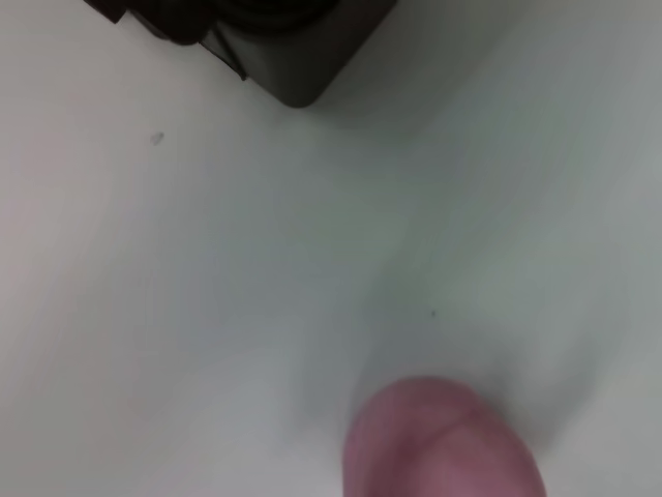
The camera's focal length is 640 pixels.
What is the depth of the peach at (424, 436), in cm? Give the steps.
True span: about 6.4 cm
Opposite edges: (347, 436), (518, 436)
Apparent span = 518 - 347 = 171 px
Distance from the camera = focal length * true span / apparent span = 640 * 6.4 / 171 = 24.0 cm
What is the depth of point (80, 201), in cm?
24.1
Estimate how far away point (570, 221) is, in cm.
24.6
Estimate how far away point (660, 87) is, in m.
0.244
